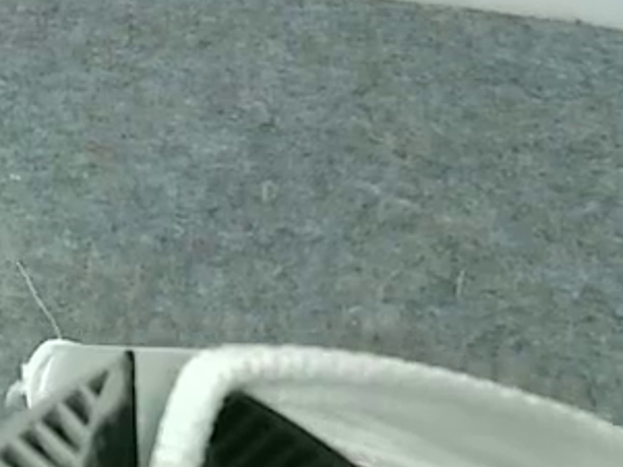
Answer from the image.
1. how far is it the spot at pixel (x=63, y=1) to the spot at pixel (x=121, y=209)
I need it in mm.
about 116 millimetres
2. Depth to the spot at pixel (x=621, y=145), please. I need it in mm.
about 389 millimetres
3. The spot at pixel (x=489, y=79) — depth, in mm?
about 404 millimetres
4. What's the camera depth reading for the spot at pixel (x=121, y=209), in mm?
about 346 millimetres
